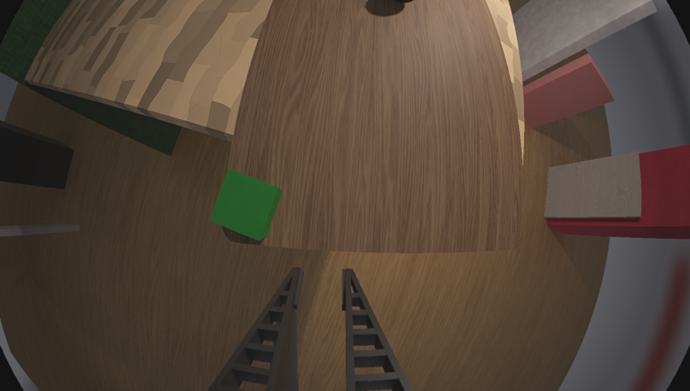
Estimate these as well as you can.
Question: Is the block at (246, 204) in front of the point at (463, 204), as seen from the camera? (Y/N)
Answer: Y.

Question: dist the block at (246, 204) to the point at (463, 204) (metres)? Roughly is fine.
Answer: Roughly 0.23 metres.

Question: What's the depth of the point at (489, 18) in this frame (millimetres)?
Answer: Roughly 293 millimetres.

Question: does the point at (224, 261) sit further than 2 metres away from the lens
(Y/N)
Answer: N.

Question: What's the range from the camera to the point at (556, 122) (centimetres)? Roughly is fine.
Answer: Roughly 163 centimetres.

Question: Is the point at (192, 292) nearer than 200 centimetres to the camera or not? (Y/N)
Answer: Y.

